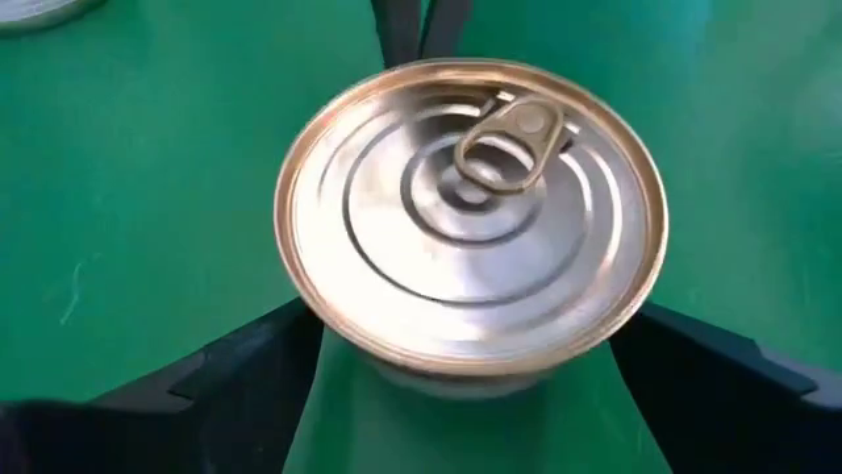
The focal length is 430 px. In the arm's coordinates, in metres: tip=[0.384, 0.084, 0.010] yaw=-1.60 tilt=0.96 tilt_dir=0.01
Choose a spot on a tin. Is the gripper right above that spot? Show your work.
Tin: at (469, 210)
Spot straight below the gripper: (471, 311)
Error right in the image ~ 0.000 m
Error up in the image ~ 0.009 m
Image right, in the arm's axes = (cos(yaw), sin(yaw)) = (cos(-1.60), sin(-1.60)) = (-0.029, -1.000)
Image up, in the arm's axes = (-sin(yaw), cos(yaw)) = (1.000, -0.029)
Move = error right * image right + error up * image up = 0.000 * (-0.029, -1.000) + 0.009 * (1.000, -0.029) = (0.009, 0.000) m
Target = tip + move = (0.384, 0.084) + (0.009, 0.000) = (0.393, 0.084) m
Length of the move = sqrt(0.009**2 + 0.000**2) = 0.009 m
Lined up (within 0.02 m)? 0.009 < 0.02, so yes
